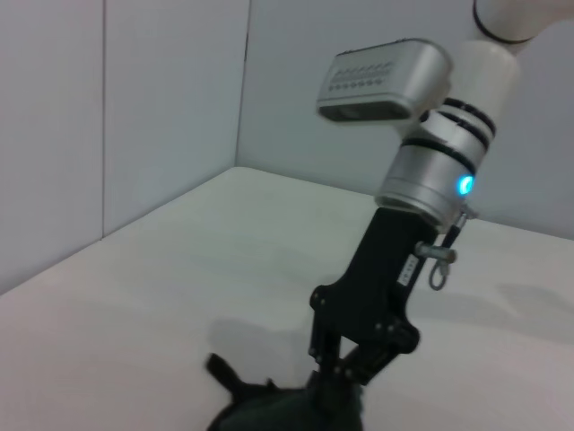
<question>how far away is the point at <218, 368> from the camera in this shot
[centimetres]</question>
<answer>46.2 cm.</answer>
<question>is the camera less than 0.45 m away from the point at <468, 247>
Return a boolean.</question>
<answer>False</answer>
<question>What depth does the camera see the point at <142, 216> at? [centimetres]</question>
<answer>72.5 cm.</answer>
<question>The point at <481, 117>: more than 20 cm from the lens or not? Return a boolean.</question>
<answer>True</answer>
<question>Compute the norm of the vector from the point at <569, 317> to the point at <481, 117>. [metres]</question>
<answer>0.378 m.</answer>
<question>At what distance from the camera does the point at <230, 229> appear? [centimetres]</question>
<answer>72.7 cm.</answer>
